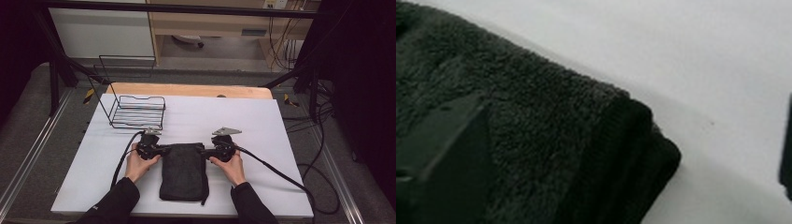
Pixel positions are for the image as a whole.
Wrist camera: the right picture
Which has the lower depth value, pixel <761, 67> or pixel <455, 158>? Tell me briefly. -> I'd say pixel <455, 158>.
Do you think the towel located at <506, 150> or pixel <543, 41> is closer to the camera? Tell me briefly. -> The closer one is the towel located at <506, 150>.
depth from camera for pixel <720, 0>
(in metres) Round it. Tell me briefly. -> Maybe 0.17 m.
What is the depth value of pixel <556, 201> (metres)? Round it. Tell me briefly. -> Estimated at 0.12 m.
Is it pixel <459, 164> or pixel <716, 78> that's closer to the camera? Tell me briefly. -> Pixel <459, 164> is closer.
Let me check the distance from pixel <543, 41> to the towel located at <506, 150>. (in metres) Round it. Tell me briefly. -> That's roughly 0.06 m.
